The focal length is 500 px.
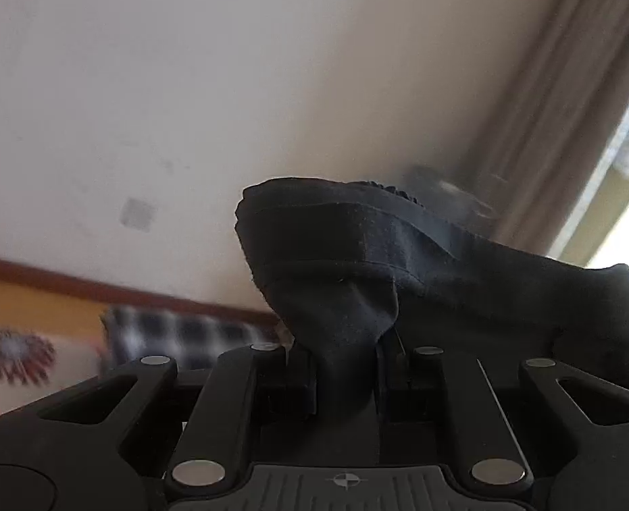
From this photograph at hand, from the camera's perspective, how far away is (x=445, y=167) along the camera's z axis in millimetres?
1507

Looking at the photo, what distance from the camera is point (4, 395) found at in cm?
50.4

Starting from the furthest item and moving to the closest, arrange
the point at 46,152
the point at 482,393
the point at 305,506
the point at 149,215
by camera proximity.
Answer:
the point at 149,215 → the point at 46,152 → the point at 482,393 → the point at 305,506

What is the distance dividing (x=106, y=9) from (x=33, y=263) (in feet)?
2.334

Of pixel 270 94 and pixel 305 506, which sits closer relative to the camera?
pixel 305 506

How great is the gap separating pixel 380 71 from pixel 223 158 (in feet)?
1.526

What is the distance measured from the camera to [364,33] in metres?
1.178

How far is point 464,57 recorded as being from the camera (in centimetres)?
129.6

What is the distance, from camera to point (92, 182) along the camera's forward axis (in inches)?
46.67

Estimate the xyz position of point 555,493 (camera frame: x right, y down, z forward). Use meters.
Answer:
(0.031, 0.032, 0.056)

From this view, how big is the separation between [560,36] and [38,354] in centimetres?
143.6

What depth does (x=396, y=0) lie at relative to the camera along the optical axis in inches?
45.02

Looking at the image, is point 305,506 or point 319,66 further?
point 319,66

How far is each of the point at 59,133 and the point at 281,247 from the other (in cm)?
117.1

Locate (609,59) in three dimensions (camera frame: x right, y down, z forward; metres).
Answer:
(0.760, -0.496, 1.083)

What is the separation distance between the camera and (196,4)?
1012mm

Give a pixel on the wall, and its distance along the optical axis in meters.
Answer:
(144, 1), 0.971 meters

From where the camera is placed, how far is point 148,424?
0.254 ft
